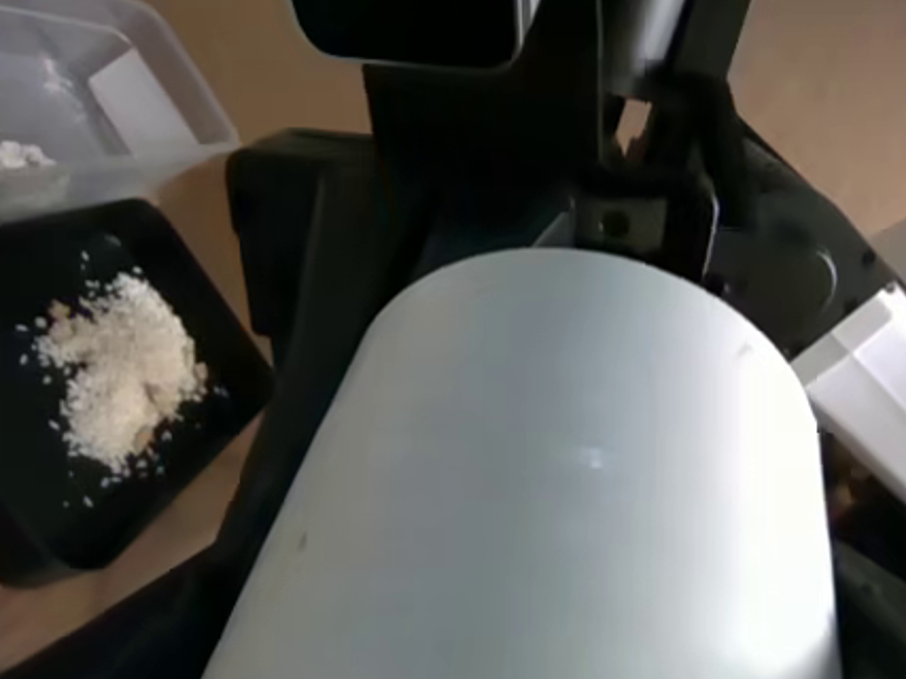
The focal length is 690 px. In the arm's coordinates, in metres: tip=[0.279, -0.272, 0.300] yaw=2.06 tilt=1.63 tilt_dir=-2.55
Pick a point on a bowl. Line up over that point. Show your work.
Bowl: pixel (554, 486)
Spot straight below the gripper: (509, 584)
Error right in the picture ≈ -0.020 m (as if seen from straight overhead; perspective puts the point's pixel right of the landing spot)
Error up in the picture ≈ -0.018 m (as if seen from straight overhead; perspective puts the point's pixel above the landing spot)
Picture right, in the arm's axes = (cos(yaw), sin(yaw)) = (cos(2.06), sin(2.06)) = (-0.470, 0.883)
Picture up, in the arm's axes = (-sin(yaw), cos(yaw)) = (-0.883, -0.470)
Move = error right × picture right + error up × picture up = -0.020 × (-0.470, 0.883) + (-0.018) × (-0.883, -0.470) = (0.025, -0.009) m
Target = tip + move = (0.279, -0.272) + (0.025, -0.009) = (0.304, -0.281) m
Distance to move = √(0.025² + (-0.009)²) = 0.027 m
Lined up to begin with (within 0.02 m)? 0.027 ≥ 0.02, so no
